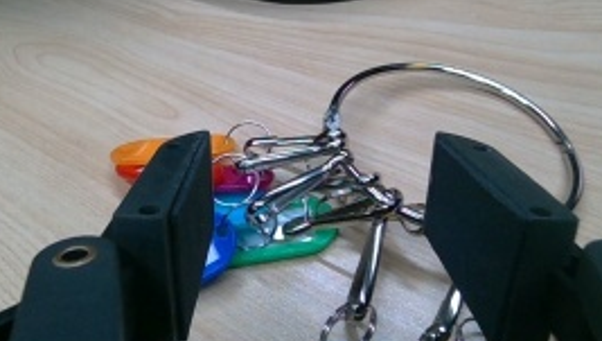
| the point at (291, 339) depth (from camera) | 0.14 m |
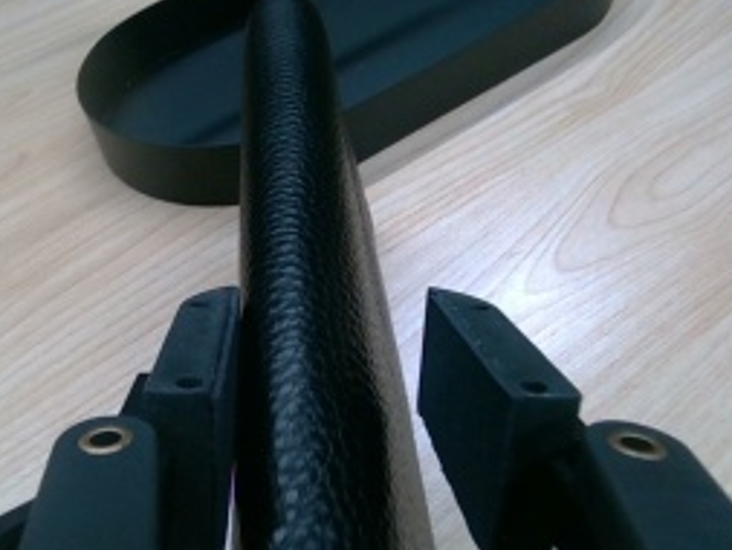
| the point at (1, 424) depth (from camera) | 0.19 m |
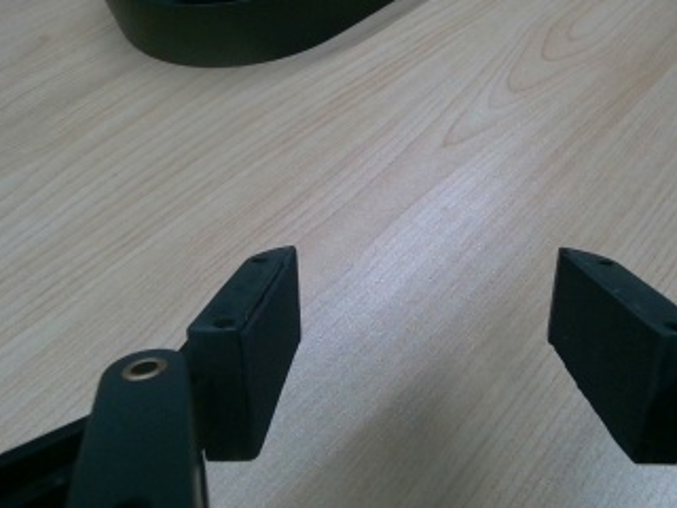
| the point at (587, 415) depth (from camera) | 0.12 m |
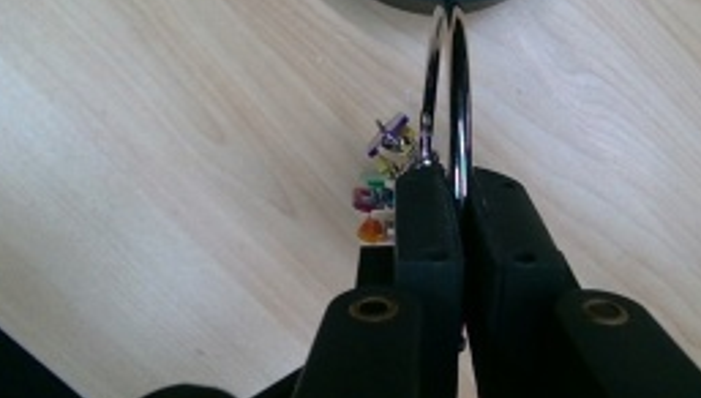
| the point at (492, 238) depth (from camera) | 0.08 m |
